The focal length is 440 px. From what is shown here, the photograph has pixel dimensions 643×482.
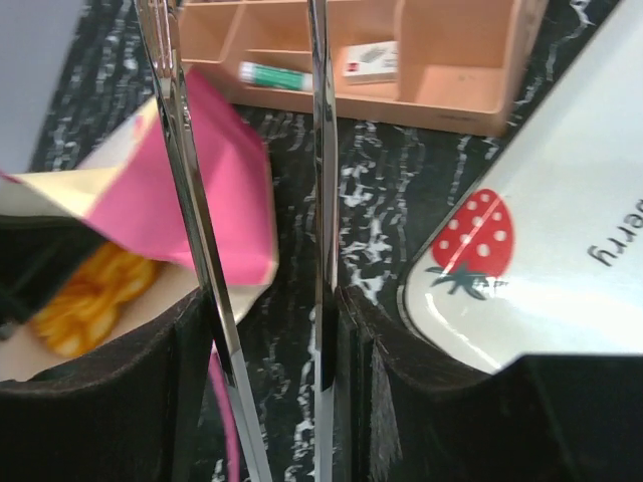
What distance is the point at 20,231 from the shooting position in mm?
241

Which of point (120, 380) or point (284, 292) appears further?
point (284, 292)

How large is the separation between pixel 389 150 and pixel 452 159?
0.058m

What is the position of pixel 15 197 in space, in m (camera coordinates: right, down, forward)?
(-0.178, -0.026, 0.242)

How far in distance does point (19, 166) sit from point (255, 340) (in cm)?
56.1

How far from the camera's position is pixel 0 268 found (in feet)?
0.782

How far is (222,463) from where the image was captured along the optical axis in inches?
15.89

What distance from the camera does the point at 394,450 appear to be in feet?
0.228

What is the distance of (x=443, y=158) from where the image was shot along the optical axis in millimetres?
381

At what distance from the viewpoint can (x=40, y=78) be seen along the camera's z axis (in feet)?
2.280

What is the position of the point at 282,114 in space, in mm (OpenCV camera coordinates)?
(-42, -135, 468)

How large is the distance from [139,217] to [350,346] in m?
0.163

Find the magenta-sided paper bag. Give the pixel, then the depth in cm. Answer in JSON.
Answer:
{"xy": [237, 211], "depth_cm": 27.1}

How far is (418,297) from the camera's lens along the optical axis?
35.4cm

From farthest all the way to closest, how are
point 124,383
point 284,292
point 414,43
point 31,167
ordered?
point 31,167, point 284,292, point 414,43, point 124,383

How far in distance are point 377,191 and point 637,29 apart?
0.737 feet

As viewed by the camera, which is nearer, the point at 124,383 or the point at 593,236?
the point at 124,383

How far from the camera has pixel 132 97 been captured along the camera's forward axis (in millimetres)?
590
